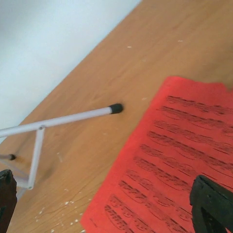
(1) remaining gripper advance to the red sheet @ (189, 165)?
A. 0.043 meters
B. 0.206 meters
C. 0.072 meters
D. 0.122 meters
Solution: D. 0.122 meters
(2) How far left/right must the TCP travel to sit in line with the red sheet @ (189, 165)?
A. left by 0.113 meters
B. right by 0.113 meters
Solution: B. right by 0.113 meters
